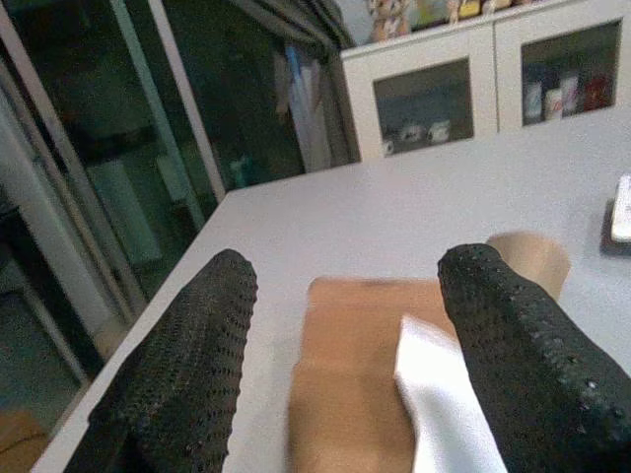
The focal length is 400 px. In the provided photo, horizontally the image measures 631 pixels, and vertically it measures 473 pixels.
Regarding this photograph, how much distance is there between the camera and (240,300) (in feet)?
0.304

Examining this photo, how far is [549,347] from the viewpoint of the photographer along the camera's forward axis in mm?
61

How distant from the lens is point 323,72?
1265 millimetres

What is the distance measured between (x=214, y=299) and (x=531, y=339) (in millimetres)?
56

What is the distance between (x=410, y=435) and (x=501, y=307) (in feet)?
0.407

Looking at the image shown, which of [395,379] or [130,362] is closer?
[130,362]

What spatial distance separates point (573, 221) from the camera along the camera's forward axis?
1.181ft

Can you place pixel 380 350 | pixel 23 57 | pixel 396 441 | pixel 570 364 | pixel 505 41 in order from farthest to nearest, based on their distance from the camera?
pixel 23 57, pixel 505 41, pixel 380 350, pixel 396 441, pixel 570 364

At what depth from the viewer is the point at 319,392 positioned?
0.206m

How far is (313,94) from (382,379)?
1238 millimetres

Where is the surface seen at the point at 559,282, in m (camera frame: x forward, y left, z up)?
(0.280, -0.171, -0.033)

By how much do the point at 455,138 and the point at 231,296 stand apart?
3.519 feet

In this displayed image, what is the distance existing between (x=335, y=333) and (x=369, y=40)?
1.169 meters

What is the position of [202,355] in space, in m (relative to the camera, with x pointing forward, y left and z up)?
(0.067, 0.019, -0.020)

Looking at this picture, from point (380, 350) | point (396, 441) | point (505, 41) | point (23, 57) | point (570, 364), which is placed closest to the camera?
point (570, 364)

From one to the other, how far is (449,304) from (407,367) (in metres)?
0.108

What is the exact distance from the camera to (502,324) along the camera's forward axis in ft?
0.237

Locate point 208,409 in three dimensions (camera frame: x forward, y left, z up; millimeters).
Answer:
(68, 18, -29)

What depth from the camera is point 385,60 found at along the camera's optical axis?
950mm

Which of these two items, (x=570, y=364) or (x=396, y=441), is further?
(x=396, y=441)

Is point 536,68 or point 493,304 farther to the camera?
point 536,68

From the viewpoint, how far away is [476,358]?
0.084 m

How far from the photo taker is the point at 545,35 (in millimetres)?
943
